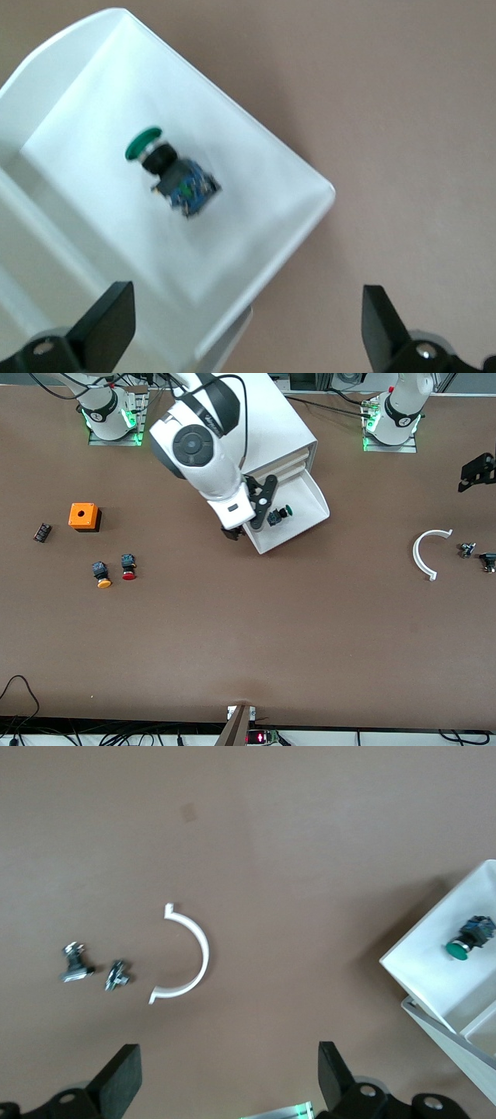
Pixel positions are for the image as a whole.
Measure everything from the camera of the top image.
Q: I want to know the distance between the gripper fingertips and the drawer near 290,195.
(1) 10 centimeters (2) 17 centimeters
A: 2
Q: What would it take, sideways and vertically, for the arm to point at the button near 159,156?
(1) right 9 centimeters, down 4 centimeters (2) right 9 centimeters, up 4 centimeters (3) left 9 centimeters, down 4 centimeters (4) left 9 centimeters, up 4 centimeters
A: 4
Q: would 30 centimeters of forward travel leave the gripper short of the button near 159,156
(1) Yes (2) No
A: 2
